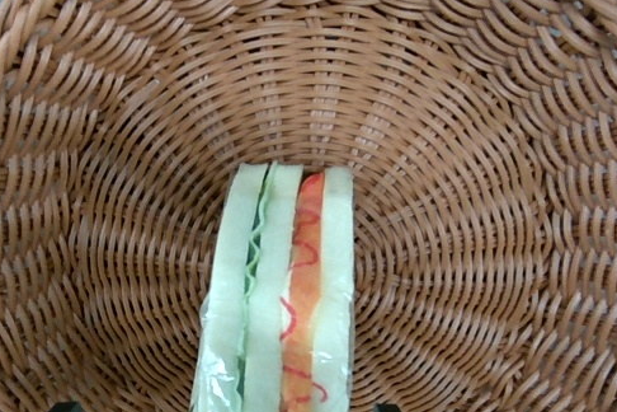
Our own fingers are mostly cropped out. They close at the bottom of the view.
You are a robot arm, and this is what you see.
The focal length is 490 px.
lateral offset of the sandwich near (277,387) from the gripper fingers? (in millimetres) Positive means right. -> 15
Approach-axis distance from fingertips to the basket near (86,196), please. (in millimetres) -> 72
how far is the sandwich near (277,387) off the gripper line vertically in the hand cam
(in millimetres) Positive means down. -> -11
up or down, end-effector frame, gripper line to the basket near (86,196), how far
(in millimetres) Use signs: + is down. -> -67
Determine the left-right offset of the basket near (86,196) from the fingertips. (in millimetres) Use signs: + is right. -> -69
